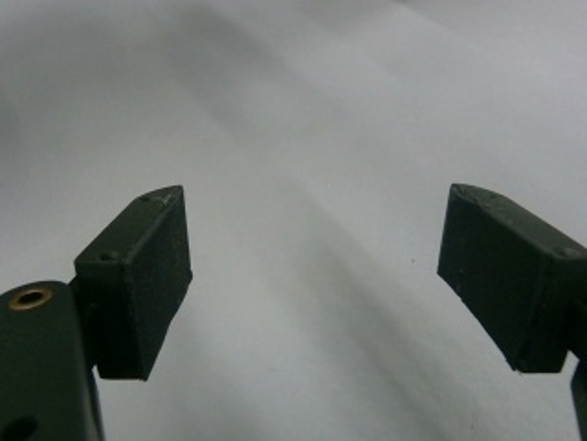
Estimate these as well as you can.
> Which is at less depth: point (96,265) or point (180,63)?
point (96,265)
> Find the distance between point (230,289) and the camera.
15.7 cm, roughly.
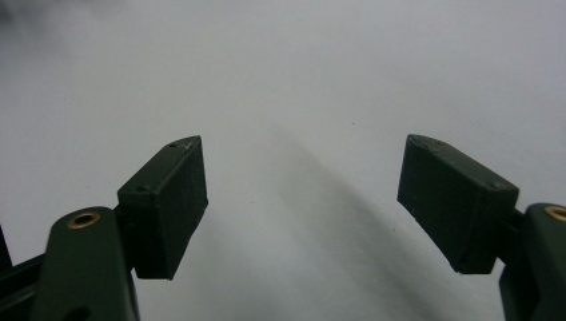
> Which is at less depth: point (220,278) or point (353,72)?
point (220,278)
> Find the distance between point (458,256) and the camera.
7.5 cm, roughly.
